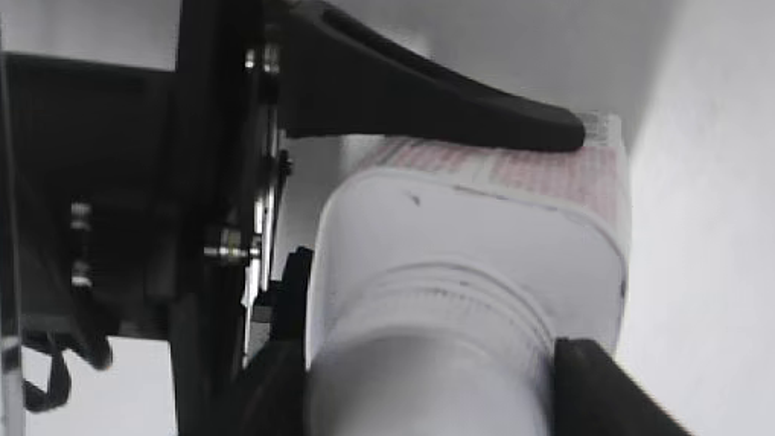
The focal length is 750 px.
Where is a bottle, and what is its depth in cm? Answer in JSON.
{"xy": [463, 256], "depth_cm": 12.7}
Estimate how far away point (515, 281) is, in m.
0.13
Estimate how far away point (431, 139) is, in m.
0.17
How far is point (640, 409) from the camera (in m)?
0.09
